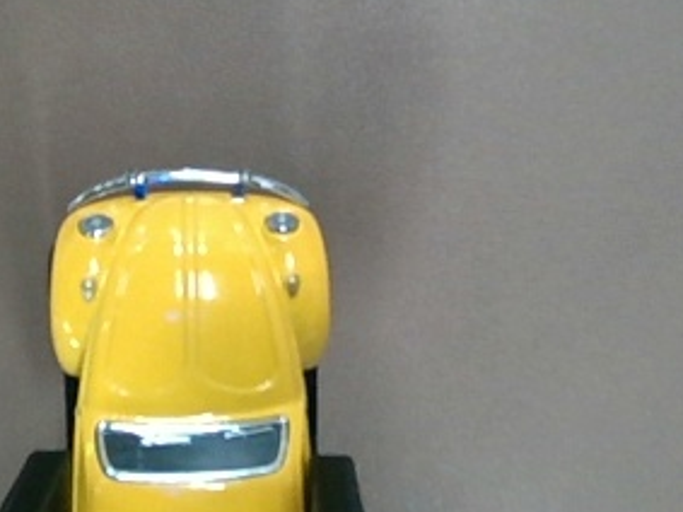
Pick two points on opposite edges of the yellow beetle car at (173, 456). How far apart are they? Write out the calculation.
Real size ≈ 3.6 cm
Edges: (73, 456), (310, 456)
Size in the image = 310 - 73 = 237 px
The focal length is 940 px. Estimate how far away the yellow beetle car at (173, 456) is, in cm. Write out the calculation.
Distance from the camera = focal length × real size / size in the image = 940 × 3.6 / 237 = 14.3 cm
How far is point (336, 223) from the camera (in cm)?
17.9
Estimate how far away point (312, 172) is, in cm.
17.8
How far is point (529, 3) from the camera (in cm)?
17.5
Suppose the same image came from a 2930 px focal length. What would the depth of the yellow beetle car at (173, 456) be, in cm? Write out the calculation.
Distance from the camera = focal length × real size / size in the image = 2930 × 3.6 / 237 = 44.5 cm
